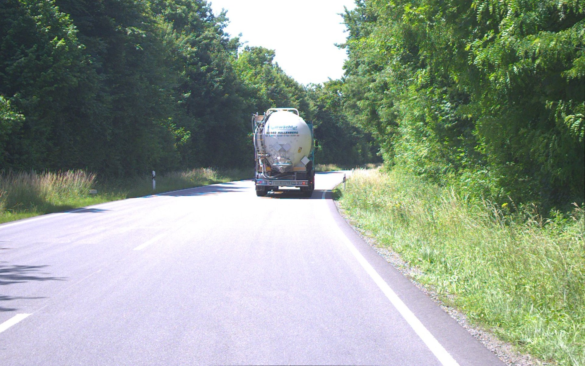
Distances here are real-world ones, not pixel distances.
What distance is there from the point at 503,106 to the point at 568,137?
11.2 ft

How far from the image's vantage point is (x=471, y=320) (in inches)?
422

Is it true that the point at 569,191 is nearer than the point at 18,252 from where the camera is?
No

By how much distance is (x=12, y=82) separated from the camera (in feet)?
143

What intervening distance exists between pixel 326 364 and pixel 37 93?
36.5 m

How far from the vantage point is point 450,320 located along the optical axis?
10238 mm

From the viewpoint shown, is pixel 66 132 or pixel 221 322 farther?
pixel 66 132

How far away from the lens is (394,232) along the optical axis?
73.8 ft

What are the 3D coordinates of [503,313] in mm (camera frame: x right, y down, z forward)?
(2184, 1364, 10720)

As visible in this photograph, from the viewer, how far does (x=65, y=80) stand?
149 feet

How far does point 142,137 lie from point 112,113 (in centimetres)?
1236

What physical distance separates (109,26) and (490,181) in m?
34.4

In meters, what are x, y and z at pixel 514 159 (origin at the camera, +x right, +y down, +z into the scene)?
(5.21, -0.46, 24.32)

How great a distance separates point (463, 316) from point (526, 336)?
135cm

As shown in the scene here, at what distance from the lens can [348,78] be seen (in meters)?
78.9

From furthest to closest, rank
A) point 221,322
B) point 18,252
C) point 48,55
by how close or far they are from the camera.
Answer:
point 48,55
point 18,252
point 221,322

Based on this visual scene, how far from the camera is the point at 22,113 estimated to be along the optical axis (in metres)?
38.5

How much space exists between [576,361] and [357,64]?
62988 mm

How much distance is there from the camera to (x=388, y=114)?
240ft

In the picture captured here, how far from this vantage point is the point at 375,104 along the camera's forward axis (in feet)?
227

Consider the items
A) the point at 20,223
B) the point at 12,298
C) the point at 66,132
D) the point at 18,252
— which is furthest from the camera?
the point at 66,132

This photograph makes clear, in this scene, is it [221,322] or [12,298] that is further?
[12,298]

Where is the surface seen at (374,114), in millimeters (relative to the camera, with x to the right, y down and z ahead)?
(6146, -4658, 76054)
